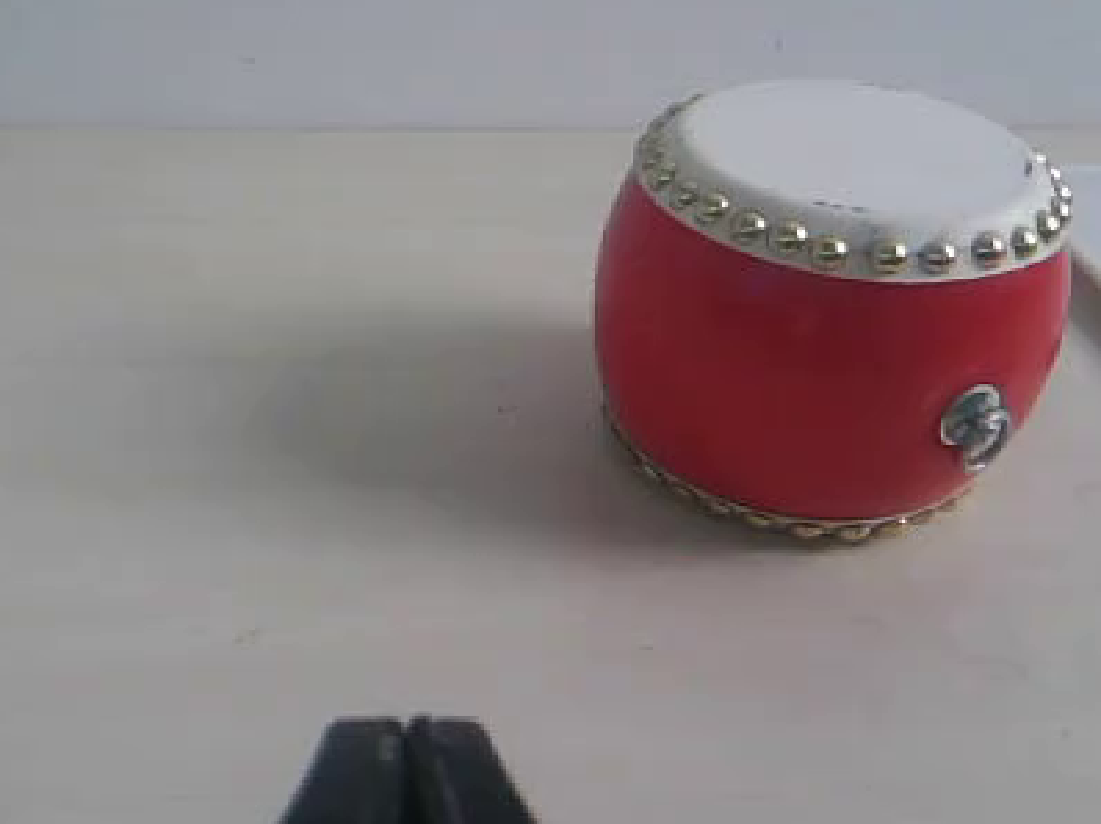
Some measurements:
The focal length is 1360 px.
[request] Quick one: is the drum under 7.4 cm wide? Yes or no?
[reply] No.
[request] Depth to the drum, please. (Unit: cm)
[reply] I'd say 35.6 cm.
